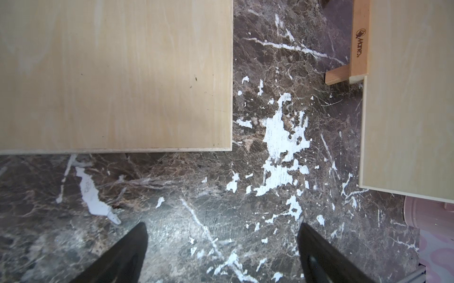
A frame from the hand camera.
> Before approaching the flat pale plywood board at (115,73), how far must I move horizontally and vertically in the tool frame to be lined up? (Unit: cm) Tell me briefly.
It's 8.6 centimeters left and 7.6 centimeters up.
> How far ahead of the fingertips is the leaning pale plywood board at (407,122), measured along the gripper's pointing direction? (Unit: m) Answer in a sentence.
Only counting the approach direction, the leaning pale plywood board at (407,122) is forward of the fingertip plane by 0.117 meters.
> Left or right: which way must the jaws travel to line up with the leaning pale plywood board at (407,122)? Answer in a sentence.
From the hand's current position, the leaning pale plywood board at (407,122) is to the right.
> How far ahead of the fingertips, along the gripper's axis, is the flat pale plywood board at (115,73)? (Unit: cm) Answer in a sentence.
Counting only the direction the gripper points, the flat pale plywood board at (115,73) is ahead of the jaw tips by 7.6 centimeters.
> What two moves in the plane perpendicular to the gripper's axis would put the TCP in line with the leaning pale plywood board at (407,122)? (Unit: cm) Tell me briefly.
It's 22.3 centimeters right and 2.0 centimeters up.
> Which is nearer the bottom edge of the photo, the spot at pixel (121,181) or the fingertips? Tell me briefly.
The fingertips are nearer the bottom of the photo than the spot at pixel (121,181).
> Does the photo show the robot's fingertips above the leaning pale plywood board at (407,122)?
No.
